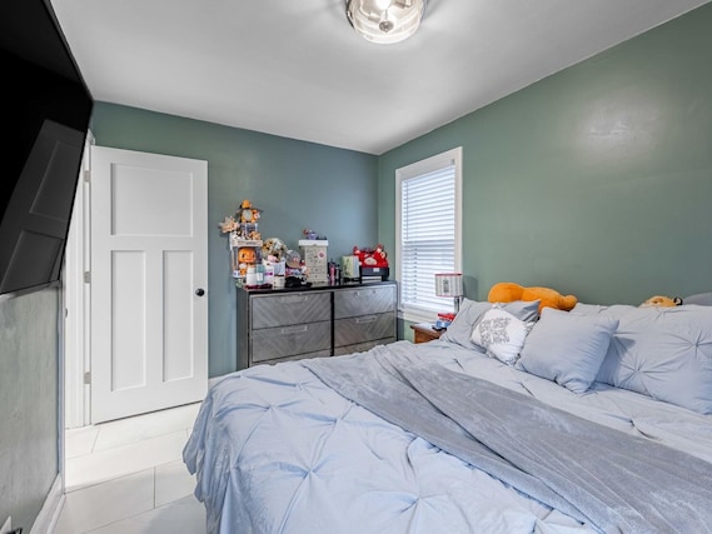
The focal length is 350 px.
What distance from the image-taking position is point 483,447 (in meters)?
1.07

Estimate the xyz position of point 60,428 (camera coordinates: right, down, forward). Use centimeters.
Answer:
(-161, 88, 195)

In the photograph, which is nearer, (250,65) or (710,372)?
(710,372)

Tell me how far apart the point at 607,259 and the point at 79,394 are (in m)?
3.90

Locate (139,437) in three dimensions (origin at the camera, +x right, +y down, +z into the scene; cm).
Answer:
(-157, 124, 258)

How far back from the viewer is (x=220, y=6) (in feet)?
5.88

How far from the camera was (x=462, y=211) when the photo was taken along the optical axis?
314cm

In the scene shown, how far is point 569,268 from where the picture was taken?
2.33 meters

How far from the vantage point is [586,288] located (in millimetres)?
2235

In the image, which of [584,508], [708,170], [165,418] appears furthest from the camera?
[165,418]

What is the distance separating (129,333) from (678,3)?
4157 millimetres

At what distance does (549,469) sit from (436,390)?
1.93ft

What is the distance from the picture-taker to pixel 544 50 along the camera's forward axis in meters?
2.11

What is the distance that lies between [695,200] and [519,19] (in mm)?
1344

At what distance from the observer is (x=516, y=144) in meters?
2.66

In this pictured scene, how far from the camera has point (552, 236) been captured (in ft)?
8.01

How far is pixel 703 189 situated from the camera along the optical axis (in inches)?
68.3

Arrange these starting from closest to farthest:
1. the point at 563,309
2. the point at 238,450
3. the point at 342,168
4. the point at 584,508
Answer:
the point at 584,508, the point at 238,450, the point at 563,309, the point at 342,168

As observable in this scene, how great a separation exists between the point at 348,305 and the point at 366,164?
179 cm

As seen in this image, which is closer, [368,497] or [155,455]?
[368,497]

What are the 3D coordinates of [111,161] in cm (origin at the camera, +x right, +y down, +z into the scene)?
(-192, -83, 279)

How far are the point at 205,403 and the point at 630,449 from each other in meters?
1.69

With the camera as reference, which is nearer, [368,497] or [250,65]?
[368,497]
